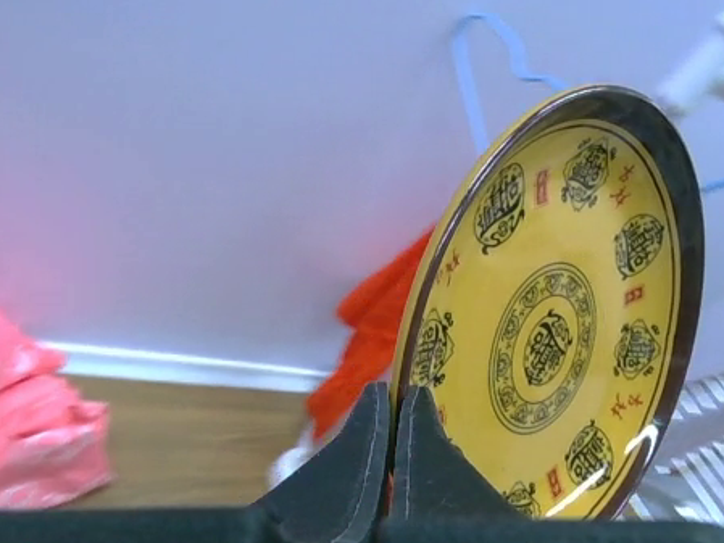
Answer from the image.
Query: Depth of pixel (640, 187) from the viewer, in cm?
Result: about 19.2 cm
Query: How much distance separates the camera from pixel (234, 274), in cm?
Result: about 65.6 cm
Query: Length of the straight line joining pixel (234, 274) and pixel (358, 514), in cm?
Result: about 59.7 cm
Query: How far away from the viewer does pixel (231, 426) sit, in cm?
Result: about 68.7 cm
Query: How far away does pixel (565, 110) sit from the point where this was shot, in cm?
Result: about 15.8 cm
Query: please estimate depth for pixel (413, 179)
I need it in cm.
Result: about 62.3 cm
